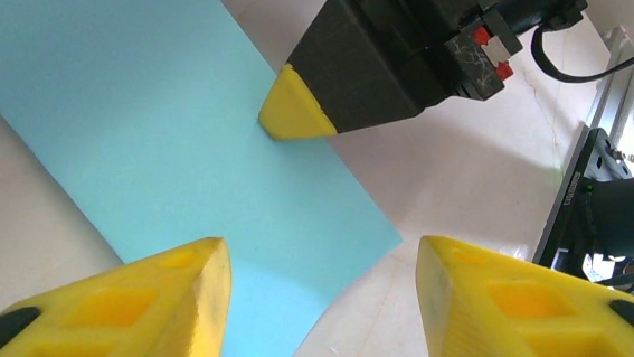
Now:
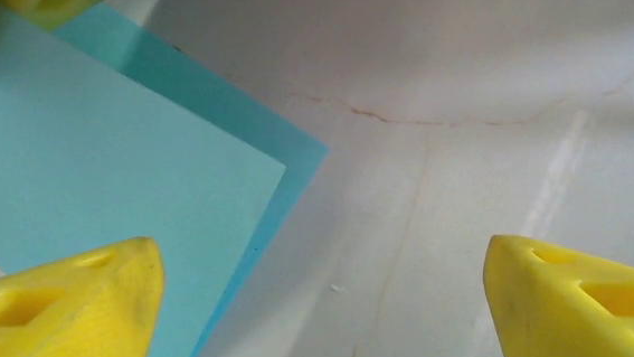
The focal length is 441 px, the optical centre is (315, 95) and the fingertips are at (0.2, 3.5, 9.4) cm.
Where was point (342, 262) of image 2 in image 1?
[341, 334]
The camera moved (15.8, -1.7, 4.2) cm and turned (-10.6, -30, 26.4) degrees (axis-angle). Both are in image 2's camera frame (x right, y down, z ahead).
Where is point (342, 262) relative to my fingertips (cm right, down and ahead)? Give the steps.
Same point in image 1: (341, 334)
Lens distortion: small
Without the rotation = (341, 334) rotated by (10.6, 30, -26.4) degrees = (697, 184)
Shift in x = 697 - 342 = 355 px
Pixels from centre = 697 - 315 = 382 px
Depth = (focal length * move right - pixels from centre * move ahead) / shift = (441 * 15.8 - 382 * 4.2) / 355 = (6967.8 - 1604.4) / 355 = 5363.4 / 355 = 15.1 cm
Right of the camera = (x - centre x) * depth / focal length = (342 - 315) * 15.1 / 441 = 0.9 cm
Down from the camera = (y - centre y) * depth / focal length = (262 - 95) * 15.1 / 441 = 5.7 cm
Offset = (right, down, depth) - fingertips = (0.9, 5.7, 15.1) - (0.2, 3.5, 9.4) = (0.7, 2.2, 5.7) cm
Between the fingers? no
